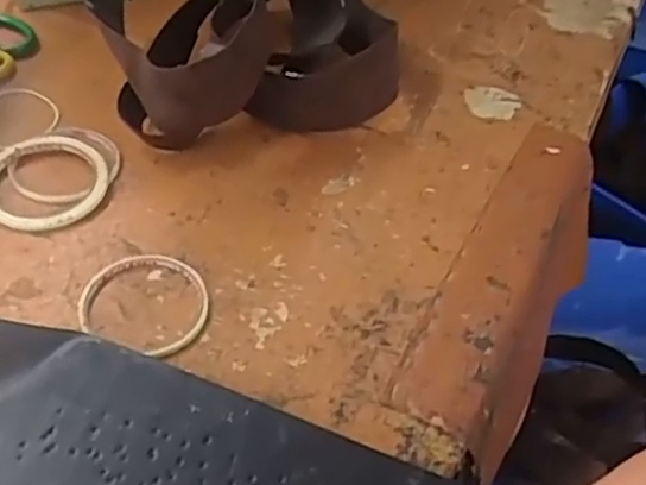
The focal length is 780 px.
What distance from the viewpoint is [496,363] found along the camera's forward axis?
515 mm

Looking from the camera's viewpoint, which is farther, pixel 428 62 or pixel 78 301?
pixel 428 62

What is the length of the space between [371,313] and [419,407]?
0.081 meters

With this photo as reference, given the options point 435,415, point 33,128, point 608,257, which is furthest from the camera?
point 608,257

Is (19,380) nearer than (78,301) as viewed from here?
Yes

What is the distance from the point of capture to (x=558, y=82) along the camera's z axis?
2.455 ft

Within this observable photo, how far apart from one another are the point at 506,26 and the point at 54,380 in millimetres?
598

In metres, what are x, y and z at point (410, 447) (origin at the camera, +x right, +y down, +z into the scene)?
(0.052, 0.123, 0.469)

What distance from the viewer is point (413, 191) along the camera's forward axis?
624mm

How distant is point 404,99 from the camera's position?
710 millimetres

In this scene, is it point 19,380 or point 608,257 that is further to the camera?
point 608,257

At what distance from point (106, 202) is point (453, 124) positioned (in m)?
0.309

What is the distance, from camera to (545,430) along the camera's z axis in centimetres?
116.7

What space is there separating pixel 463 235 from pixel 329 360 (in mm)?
158

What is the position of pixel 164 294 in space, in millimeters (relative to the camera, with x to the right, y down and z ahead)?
(-109, 35, 535)

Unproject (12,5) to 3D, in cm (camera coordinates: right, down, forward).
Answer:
(-31.0, -23.6, 77.1)

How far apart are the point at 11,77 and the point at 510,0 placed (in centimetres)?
52.8

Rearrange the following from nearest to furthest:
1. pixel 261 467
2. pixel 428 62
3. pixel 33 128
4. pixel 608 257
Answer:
pixel 261 467, pixel 33 128, pixel 428 62, pixel 608 257

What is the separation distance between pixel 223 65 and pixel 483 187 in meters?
0.233

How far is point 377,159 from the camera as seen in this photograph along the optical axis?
64.6 centimetres

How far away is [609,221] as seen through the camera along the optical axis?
1339 millimetres

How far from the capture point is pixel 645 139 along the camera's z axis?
1.580 metres

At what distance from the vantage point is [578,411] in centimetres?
120.2
